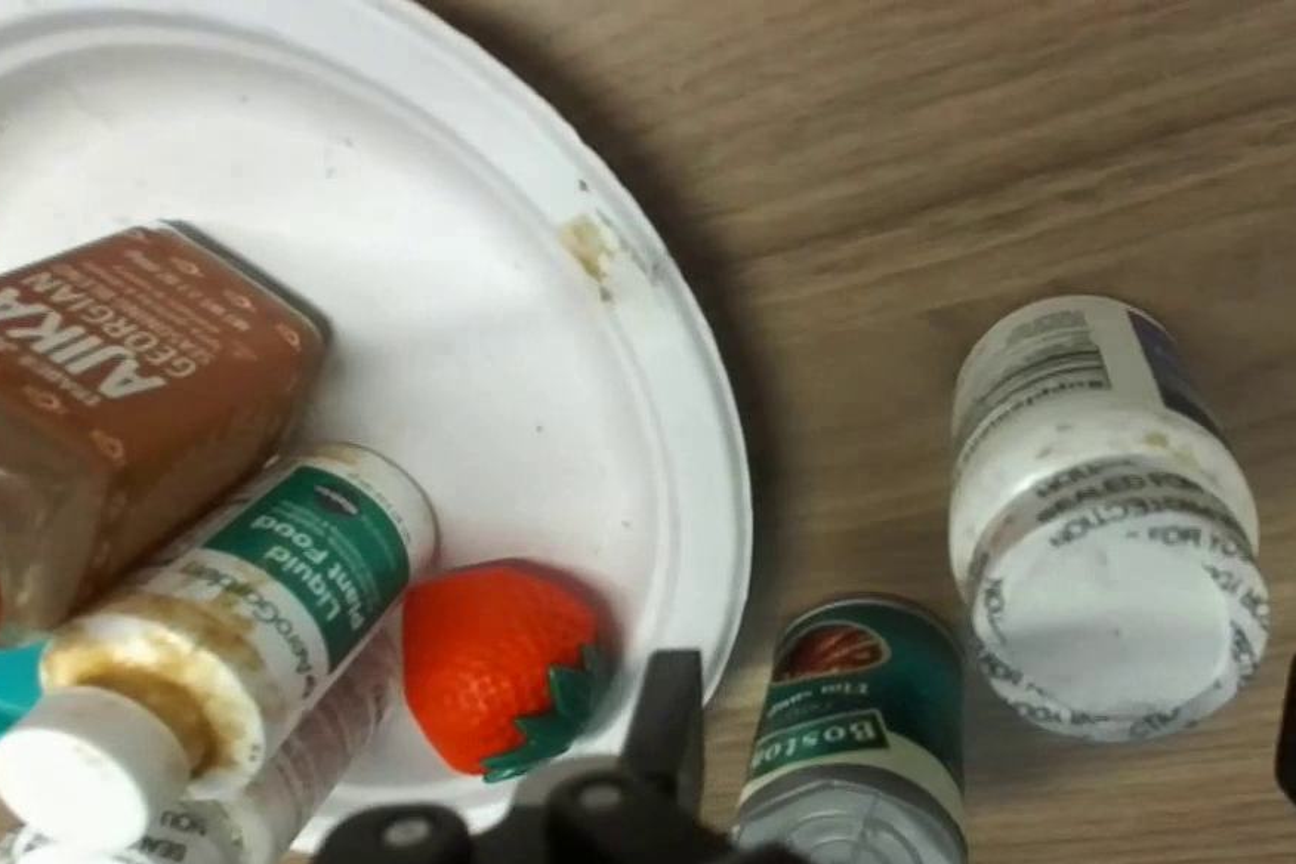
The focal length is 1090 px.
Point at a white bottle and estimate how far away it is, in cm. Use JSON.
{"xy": [1105, 527], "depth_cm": 14.1}
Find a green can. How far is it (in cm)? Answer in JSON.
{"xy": [855, 764], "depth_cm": 20.0}
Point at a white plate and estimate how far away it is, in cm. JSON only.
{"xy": [309, 123], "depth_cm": 21.1}
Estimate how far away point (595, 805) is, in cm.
11.2
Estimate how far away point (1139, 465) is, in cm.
14.8
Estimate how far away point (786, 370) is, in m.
0.226
